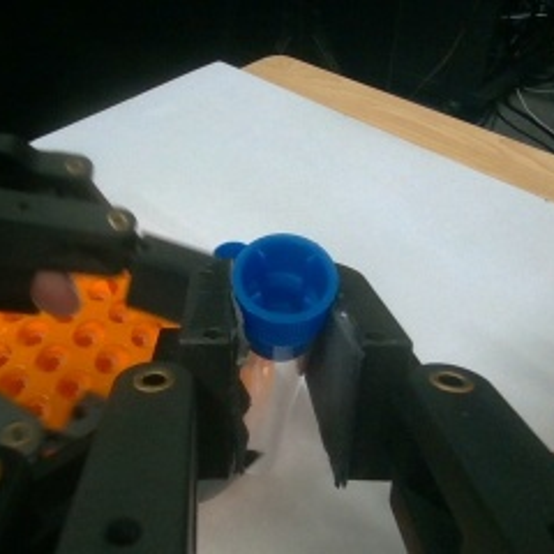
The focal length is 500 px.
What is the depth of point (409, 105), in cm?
53.6
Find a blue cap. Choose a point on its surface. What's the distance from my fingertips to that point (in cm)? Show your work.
Where the fingertips would meet: pixel (262, 314), depth ≈ 11.2 cm
Blue cap: pixel (282, 278), depth ≈ 9.7 cm
Ahead = object depth − fingertip depth = 9.7 − 11.2 = -1.5 cm
Right of the fingertips ≈ 0.3 cm
Down from the fingertips ≈ -0.8 cm
Distance = √(ahead² + right² + down²) = √((-1.5)² + 0.3² + (-0.8)²) = 1.7 cm
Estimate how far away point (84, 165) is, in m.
0.142
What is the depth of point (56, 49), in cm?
103.6
